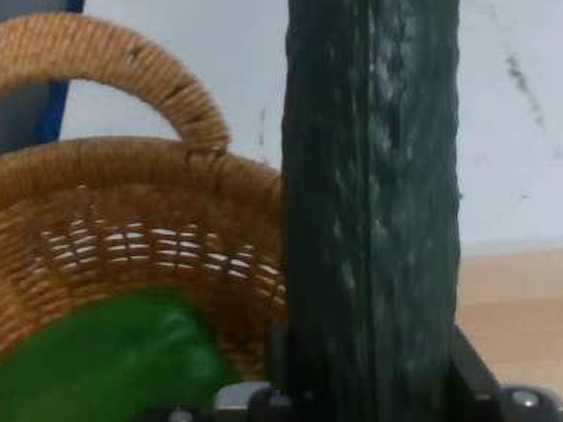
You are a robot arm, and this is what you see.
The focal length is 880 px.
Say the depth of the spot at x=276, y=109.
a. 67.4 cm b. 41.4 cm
b. 41.4 cm
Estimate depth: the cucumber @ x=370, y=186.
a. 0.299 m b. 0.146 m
b. 0.146 m
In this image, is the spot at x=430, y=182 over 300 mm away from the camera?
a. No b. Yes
a. No
